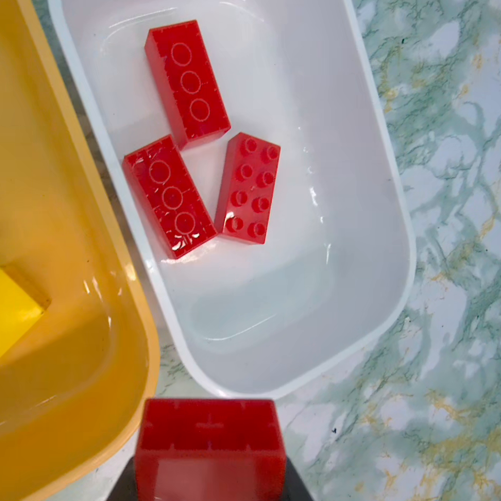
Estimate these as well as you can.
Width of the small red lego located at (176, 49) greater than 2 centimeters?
Yes
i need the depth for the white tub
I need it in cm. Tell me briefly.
Around 26.2 centimeters.
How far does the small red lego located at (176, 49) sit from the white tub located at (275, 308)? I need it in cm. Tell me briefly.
roughly 17.2 centimeters
